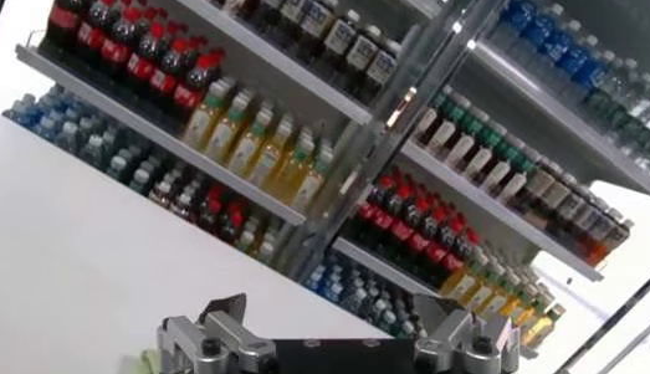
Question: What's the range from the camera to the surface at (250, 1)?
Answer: 111.4 cm.

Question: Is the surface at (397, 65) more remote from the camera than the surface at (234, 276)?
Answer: Yes.

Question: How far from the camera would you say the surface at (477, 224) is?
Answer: 166.9 cm.

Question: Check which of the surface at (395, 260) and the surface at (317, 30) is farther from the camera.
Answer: The surface at (395, 260).

